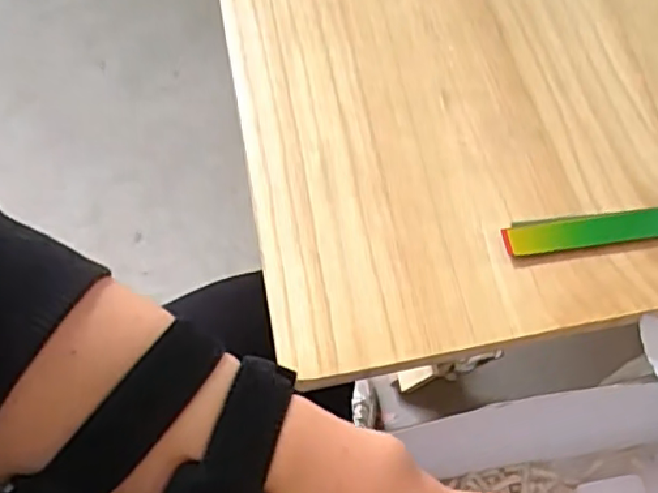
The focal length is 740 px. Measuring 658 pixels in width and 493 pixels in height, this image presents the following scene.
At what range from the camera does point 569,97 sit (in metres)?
0.539

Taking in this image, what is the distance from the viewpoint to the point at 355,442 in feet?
0.863

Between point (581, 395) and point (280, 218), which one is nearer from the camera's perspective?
point (581, 395)

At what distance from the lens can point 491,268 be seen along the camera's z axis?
0.459 meters

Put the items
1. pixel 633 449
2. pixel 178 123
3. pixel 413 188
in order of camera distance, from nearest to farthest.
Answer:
1. pixel 633 449
2. pixel 413 188
3. pixel 178 123

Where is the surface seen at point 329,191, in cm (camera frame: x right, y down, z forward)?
(0.1, -3.7, 50.2)

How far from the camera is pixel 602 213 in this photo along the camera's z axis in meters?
0.482

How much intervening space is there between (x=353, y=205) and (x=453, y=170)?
7.1cm

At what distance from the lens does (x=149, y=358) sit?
24.1cm

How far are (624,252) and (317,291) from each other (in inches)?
7.86

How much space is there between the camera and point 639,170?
1.622ft

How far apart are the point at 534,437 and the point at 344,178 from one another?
21.3 centimetres

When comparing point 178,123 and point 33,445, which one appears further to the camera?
point 178,123

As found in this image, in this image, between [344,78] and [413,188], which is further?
[344,78]

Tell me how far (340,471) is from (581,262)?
0.272 meters

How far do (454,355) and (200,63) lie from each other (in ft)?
3.015

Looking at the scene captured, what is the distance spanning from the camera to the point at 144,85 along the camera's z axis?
4.315ft

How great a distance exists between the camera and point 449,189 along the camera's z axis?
48.5cm

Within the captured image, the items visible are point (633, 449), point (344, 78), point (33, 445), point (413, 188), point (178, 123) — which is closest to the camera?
point (33, 445)

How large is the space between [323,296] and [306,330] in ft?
0.089

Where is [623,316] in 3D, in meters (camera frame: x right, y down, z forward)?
(0.182, 0.043, 0.435)

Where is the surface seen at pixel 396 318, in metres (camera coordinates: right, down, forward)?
(0.041, 0.044, 0.447)

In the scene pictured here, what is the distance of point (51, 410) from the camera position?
0.231 meters
